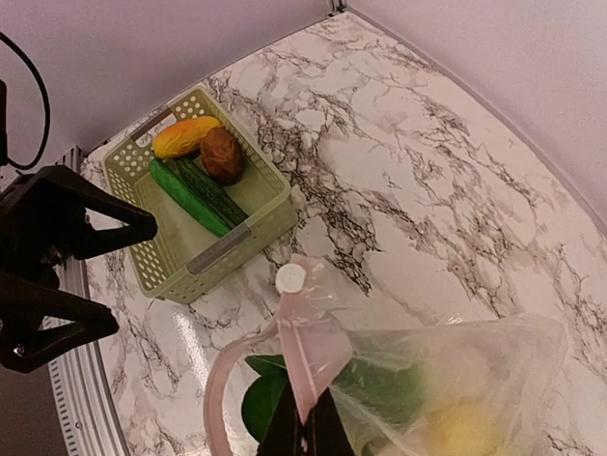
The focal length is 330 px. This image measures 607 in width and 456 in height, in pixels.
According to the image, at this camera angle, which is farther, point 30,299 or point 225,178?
point 225,178

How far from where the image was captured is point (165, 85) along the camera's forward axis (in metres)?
0.68

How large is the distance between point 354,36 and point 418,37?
0.432 feet

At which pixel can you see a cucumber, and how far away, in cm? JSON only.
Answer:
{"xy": [191, 194], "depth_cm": 46.6}

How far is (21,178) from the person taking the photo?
0.16 metres

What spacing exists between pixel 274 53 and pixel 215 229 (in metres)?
0.41

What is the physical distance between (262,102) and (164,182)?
21.9 centimetres

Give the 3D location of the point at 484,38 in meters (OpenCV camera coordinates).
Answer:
(0.275, -0.283, 0.393)

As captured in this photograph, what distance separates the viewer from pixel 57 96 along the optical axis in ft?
1.80

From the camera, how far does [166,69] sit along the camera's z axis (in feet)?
2.12

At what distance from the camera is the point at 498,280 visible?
13.50 inches

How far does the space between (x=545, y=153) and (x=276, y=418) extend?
0.51 m

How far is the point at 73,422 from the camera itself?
1.206ft

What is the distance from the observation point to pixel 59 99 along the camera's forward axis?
557mm

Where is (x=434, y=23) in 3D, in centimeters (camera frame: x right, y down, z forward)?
(23.1, -35.4, 47.5)

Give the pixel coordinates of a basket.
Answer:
(176, 262)

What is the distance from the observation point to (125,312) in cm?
43.4

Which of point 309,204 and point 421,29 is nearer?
point 309,204

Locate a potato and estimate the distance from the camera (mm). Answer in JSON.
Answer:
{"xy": [222, 154], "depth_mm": 451}
